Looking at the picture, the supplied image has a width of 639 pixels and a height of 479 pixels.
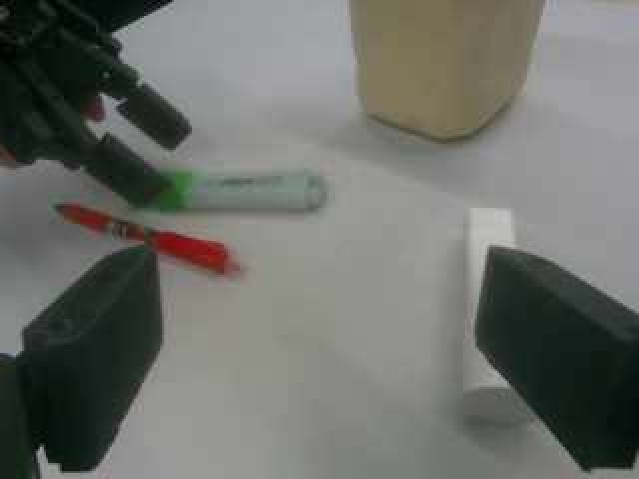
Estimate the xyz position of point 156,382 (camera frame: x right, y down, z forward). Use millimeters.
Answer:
(-71, 62, 182)

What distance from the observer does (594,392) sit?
0.073 meters

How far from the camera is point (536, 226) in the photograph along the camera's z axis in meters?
0.216

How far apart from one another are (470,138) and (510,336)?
19.8 cm

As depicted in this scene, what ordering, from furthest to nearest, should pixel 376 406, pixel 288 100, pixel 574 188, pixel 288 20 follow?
pixel 288 20, pixel 288 100, pixel 574 188, pixel 376 406

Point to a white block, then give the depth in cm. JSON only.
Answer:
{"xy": [490, 230], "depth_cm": 19.0}

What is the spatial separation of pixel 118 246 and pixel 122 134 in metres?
0.125

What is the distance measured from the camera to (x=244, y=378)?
0.179 metres

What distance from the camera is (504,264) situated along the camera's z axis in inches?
3.67

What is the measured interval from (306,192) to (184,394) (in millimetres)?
120

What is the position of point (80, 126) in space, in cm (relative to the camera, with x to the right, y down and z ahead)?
(-11.4, -5.4, 19.6)

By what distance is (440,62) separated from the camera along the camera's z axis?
0.227 metres

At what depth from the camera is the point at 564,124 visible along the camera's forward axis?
265mm

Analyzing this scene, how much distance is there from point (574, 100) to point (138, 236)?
10.74 inches

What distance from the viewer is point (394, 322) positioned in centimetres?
18.9

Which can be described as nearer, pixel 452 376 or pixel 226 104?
pixel 452 376

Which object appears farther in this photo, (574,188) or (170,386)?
(574,188)

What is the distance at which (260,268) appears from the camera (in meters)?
0.218
